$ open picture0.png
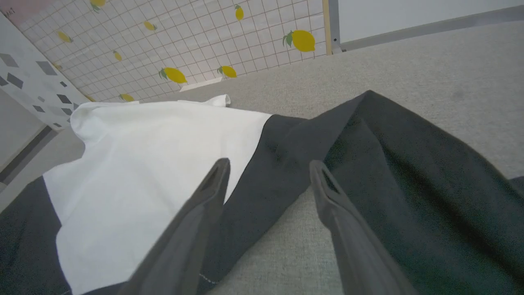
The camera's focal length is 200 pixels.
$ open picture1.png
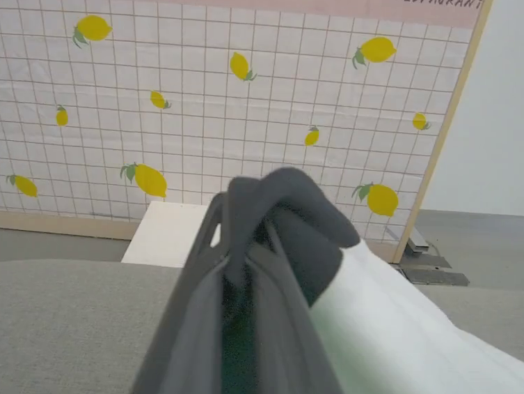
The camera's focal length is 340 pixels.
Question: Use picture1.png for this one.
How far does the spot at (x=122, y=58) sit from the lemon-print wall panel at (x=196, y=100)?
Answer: Roughly 178 mm in a straight line.

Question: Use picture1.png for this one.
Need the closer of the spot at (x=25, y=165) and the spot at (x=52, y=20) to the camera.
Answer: Should be the spot at (x=52, y=20).

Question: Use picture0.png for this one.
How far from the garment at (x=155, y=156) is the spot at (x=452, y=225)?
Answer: About 285 mm, straight-line.

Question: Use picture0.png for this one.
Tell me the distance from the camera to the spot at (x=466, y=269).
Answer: About 106 mm from the camera.

